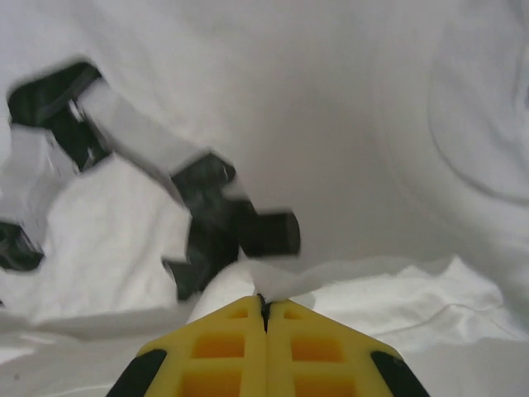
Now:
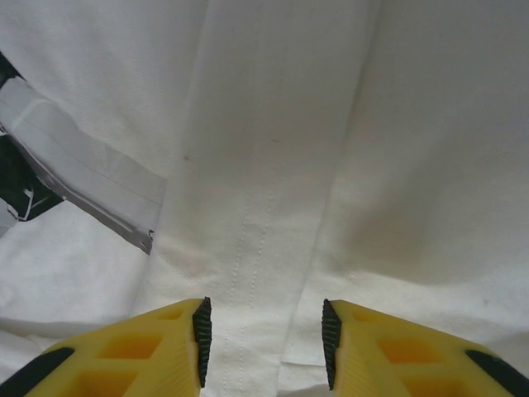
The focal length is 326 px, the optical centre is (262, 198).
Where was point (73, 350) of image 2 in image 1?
on the gripper
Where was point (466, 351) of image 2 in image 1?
on the gripper
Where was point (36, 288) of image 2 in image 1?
[66, 275]
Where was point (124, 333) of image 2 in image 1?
on the gripper
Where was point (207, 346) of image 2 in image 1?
on the gripper
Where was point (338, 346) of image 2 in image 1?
on the gripper
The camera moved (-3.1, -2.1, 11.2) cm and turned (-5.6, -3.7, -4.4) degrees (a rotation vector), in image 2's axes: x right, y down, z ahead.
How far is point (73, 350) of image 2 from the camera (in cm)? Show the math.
Match in image 1: it moves with the camera, so can't triangulate
Estimated depth ≈ 6.3 cm
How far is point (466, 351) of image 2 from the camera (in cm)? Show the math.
Match in image 1: it moves with the camera, so can't triangulate
Estimated depth ≈ 6.3 cm
